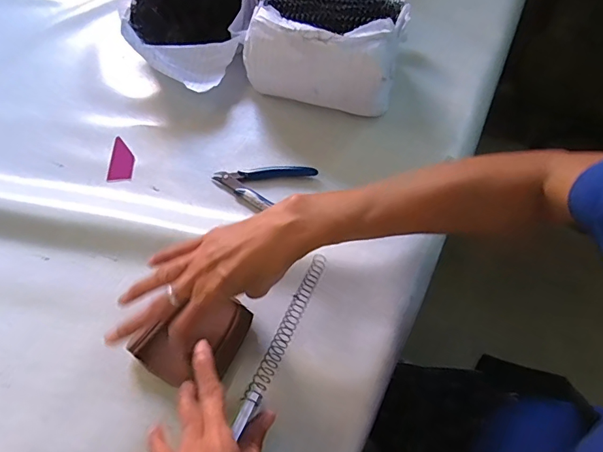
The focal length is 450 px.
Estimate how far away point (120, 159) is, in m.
0.548
